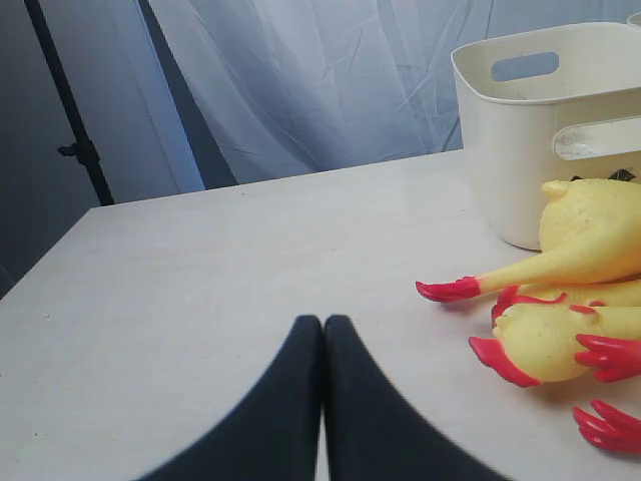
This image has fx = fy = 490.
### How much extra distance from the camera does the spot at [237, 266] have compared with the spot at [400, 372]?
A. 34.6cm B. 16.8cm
B. 16.8cm

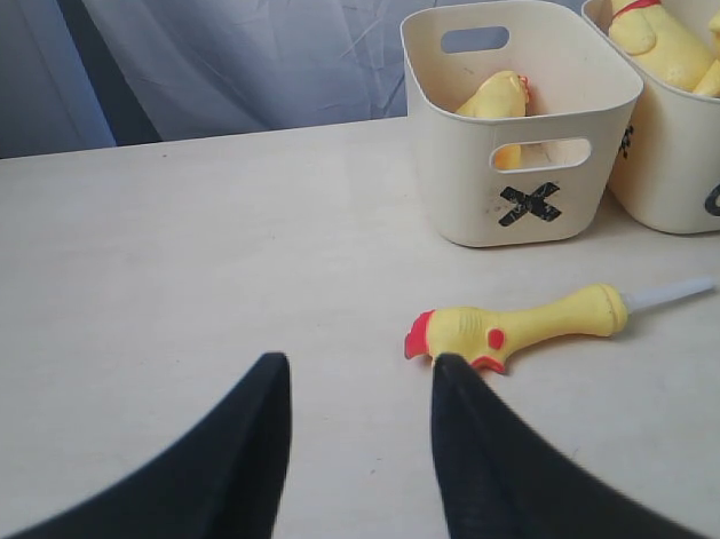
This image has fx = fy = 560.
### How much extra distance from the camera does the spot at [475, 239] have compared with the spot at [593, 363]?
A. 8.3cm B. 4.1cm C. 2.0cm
A. 8.3cm

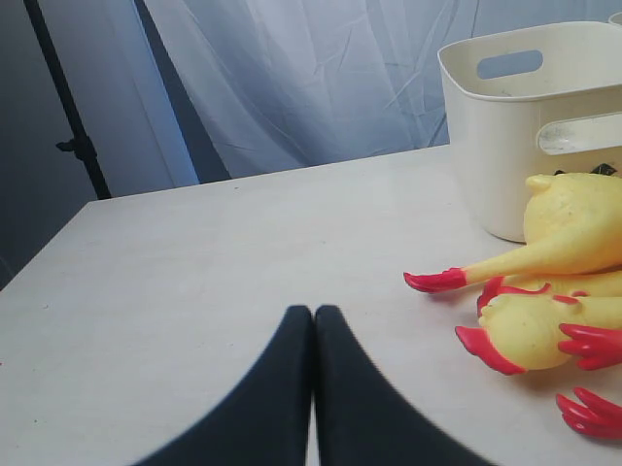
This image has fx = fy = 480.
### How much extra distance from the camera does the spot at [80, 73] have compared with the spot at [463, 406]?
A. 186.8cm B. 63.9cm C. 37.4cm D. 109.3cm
B. 63.9cm

